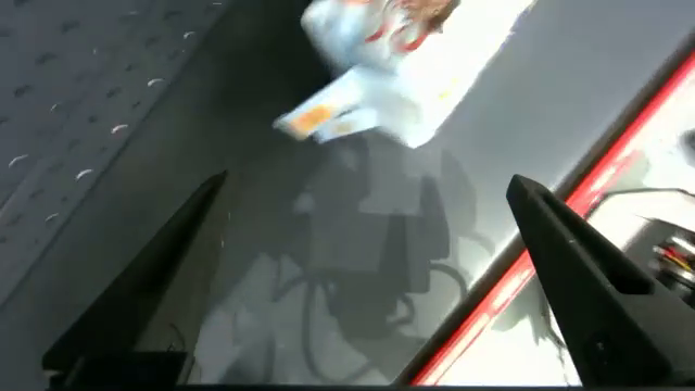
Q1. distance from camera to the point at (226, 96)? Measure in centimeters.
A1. 30.1 cm

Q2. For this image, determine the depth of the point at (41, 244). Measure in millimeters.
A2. 312 mm

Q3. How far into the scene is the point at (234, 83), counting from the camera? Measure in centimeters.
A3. 29.9 cm

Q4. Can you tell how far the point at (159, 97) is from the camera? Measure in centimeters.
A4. 30.0 cm

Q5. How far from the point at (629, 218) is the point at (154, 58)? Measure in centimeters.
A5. 97.8 cm

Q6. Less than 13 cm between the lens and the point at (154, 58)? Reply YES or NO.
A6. NO

